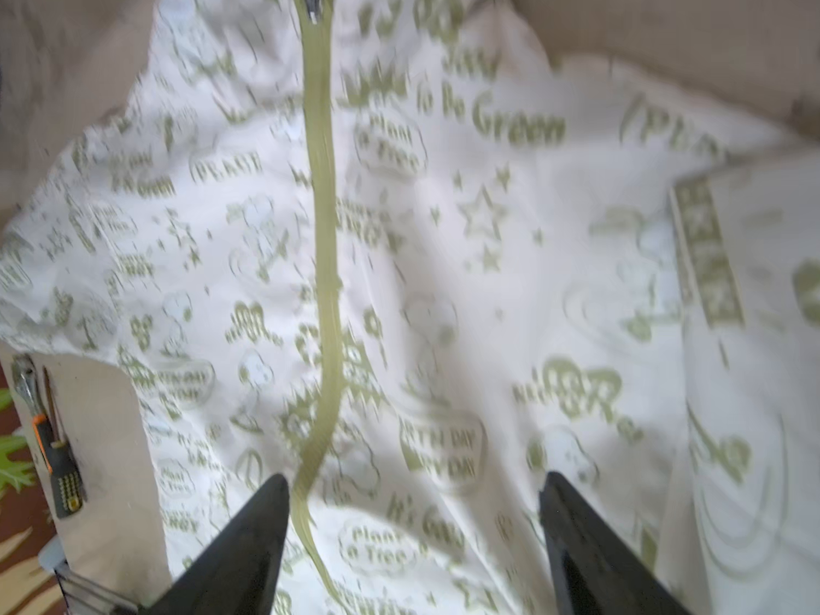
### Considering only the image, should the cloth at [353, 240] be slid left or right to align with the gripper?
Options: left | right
right

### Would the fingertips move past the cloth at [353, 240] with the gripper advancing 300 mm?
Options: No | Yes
Yes

